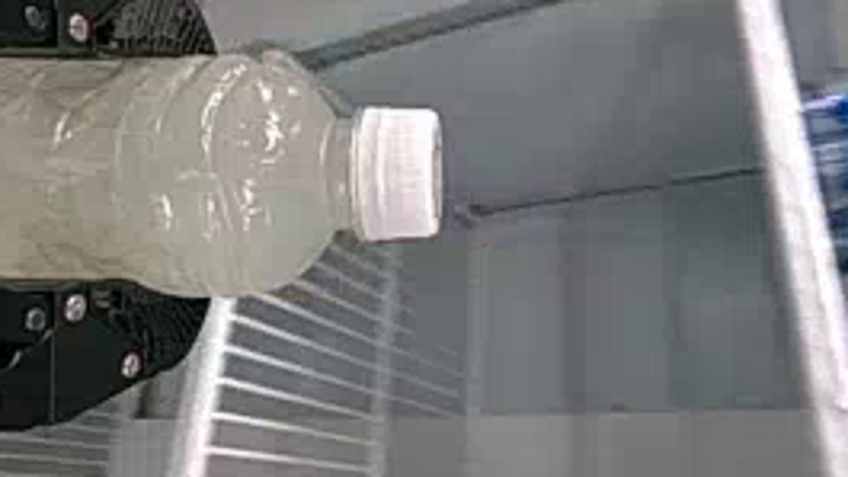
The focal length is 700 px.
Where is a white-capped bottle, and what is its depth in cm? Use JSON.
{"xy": [72, 174], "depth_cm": 14.1}
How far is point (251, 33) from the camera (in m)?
0.446
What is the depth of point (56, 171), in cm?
14.2
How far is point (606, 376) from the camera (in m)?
0.610
